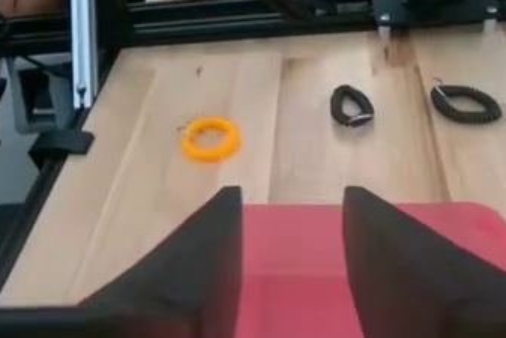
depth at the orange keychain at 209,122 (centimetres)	46
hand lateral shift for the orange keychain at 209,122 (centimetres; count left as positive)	+5
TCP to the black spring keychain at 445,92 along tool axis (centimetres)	33
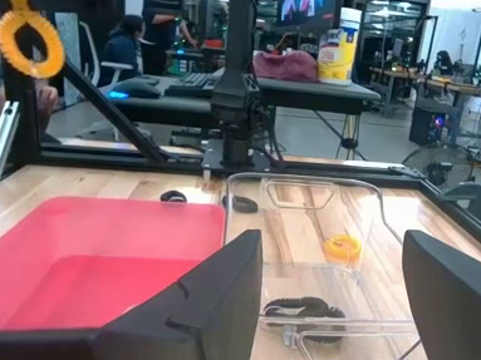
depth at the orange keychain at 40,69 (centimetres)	29
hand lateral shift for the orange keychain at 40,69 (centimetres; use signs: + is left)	+20
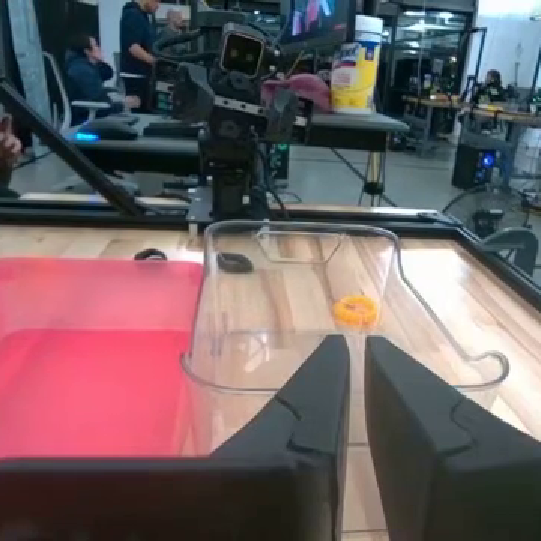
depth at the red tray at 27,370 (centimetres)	39
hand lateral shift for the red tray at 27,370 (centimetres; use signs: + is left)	+24
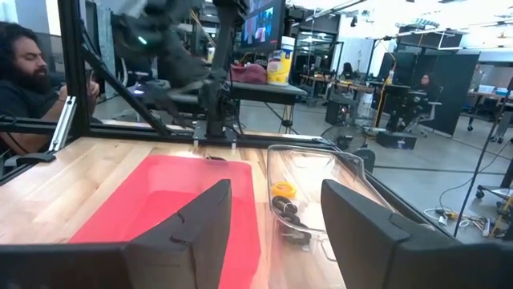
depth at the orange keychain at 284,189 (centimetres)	54
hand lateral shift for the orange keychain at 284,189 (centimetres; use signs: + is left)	-5
